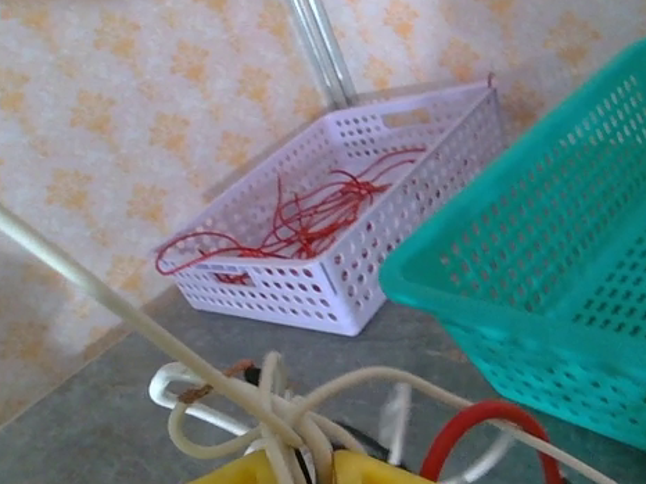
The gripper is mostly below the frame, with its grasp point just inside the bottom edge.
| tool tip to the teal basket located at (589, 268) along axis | 27.5 cm. |
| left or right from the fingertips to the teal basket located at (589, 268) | Right. |
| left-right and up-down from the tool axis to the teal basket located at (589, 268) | 19.1 cm to the right, 8.8 cm down. |
